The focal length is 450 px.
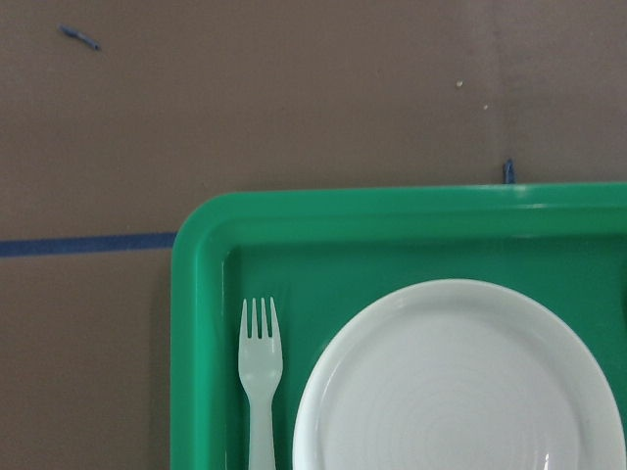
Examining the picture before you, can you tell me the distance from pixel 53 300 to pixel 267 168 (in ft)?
0.533

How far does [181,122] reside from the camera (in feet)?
1.038

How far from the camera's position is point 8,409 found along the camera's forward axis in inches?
10.93

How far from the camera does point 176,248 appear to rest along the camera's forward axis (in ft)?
0.821

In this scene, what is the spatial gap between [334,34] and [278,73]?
0.050 m

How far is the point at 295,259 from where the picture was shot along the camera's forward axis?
0.283 meters

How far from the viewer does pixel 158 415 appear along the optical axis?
0.281 metres

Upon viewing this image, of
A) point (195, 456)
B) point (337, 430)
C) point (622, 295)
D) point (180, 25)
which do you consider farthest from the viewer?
point (180, 25)

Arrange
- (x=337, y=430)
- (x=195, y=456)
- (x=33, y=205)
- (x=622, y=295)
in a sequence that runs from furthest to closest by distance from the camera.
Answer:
(x=33, y=205) → (x=622, y=295) → (x=337, y=430) → (x=195, y=456)

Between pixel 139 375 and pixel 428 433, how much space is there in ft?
0.585

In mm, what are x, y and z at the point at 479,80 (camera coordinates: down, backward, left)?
(-109, -317, -116)

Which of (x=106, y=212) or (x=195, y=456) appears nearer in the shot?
(x=195, y=456)

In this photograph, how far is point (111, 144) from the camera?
31.3 cm

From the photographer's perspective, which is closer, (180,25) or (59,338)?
(59,338)

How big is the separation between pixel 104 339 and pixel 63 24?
226 mm

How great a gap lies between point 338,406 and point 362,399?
15mm

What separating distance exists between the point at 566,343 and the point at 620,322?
0.053 m

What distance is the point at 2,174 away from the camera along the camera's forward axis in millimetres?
306

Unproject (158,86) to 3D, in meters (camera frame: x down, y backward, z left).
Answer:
(-0.106, -0.320, 0.109)

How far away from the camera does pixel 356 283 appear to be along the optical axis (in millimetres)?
282

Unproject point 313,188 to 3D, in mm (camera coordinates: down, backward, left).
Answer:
(-33, -309, 0)

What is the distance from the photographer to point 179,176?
310 millimetres

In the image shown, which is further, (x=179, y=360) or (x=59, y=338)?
(x=59, y=338)
